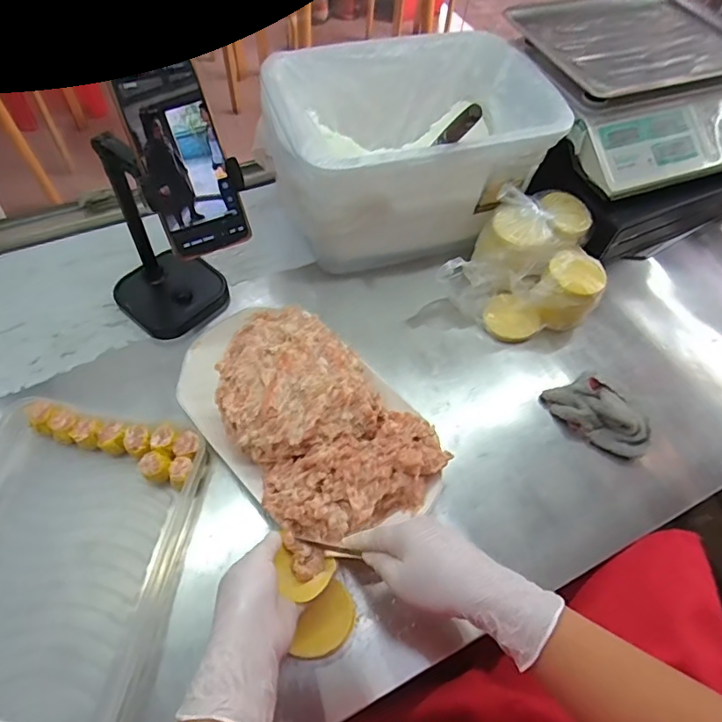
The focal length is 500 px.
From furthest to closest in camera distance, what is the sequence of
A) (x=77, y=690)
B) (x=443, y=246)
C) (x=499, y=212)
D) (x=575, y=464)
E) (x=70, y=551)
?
(x=443, y=246) > (x=499, y=212) > (x=575, y=464) > (x=70, y=551) > (x=77, y=690)

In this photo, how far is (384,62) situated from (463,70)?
126 millimetres

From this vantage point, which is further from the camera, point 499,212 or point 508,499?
point 499,212

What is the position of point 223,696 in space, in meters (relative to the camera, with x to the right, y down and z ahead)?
(-0.090, 0.219, 0.326)

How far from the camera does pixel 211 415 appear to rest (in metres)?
0.563

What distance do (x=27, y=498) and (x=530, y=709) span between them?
523 millimetres

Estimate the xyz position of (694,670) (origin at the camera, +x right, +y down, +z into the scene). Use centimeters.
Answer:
(28.9, 26.8, 43.4)

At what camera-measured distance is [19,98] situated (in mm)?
1661

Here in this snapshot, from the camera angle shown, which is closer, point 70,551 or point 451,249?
point 70,551

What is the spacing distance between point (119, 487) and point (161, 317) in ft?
0.725

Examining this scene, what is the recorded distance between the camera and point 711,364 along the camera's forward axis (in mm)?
1153

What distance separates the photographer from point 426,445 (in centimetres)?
54.2

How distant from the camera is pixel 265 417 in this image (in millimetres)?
513

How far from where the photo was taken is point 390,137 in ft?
2.638

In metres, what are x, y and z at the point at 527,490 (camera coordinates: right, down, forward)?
(0.187, 0.146, 0.563)

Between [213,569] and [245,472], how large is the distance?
99 millimetres

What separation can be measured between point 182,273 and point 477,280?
1.327ft

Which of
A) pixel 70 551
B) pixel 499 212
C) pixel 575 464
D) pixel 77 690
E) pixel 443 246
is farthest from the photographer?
pixel 443 246

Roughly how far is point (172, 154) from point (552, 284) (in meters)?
0.463

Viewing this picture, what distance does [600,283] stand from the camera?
639mm

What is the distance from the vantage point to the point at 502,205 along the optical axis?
2.228ft

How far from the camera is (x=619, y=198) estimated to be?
0.666 metres

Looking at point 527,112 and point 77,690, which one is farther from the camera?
point 527,112
